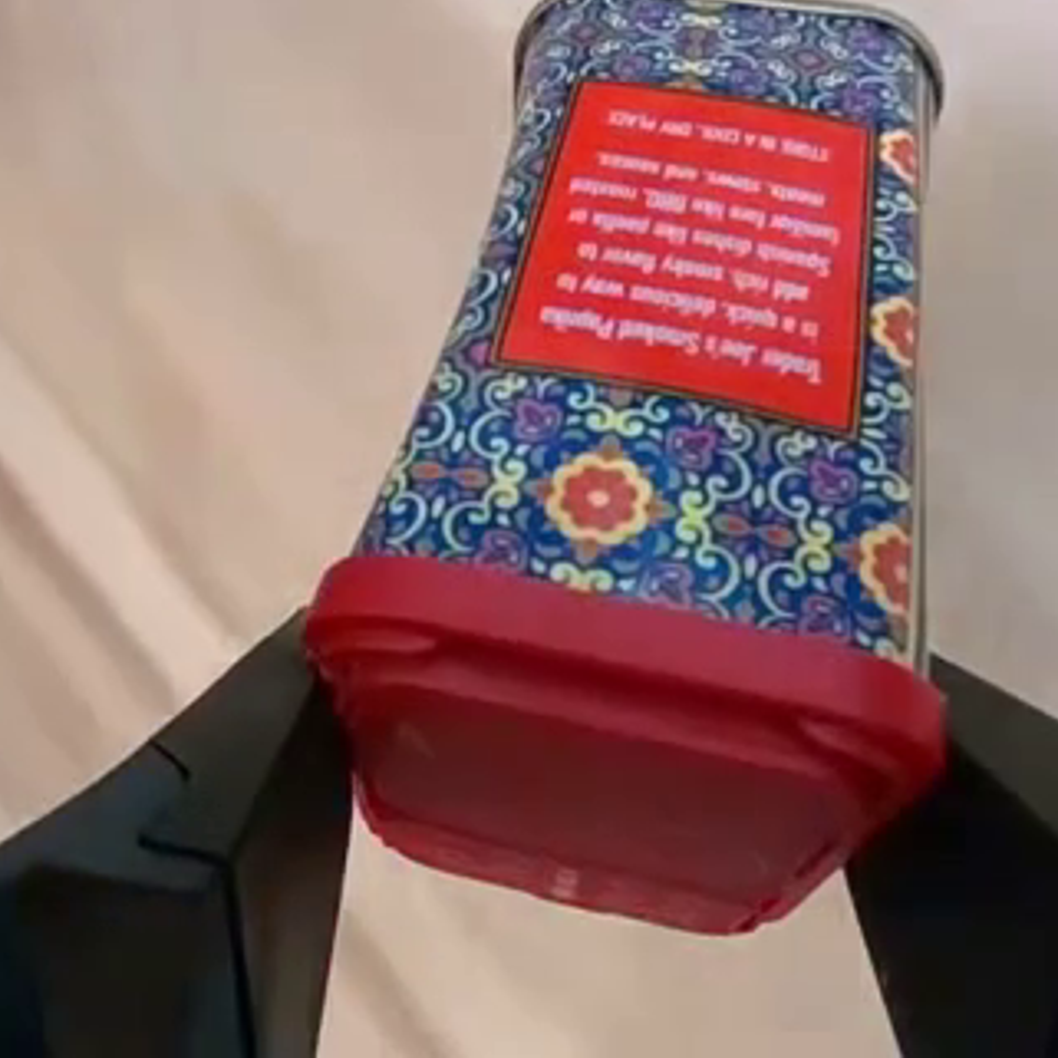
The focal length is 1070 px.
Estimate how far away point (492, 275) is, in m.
0.086
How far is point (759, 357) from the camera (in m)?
0.080
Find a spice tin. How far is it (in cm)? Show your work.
Pixel: (706, 367)
Opposite edges: (400, 456), (917, 456)
Apparent span = 917 - 400 = 517 px
True span ~ 3.7 cm
Distance = focal length * true span / apparent span = 1070 * 3.7 / 517 = 7.7 cm
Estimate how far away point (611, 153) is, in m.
0.092
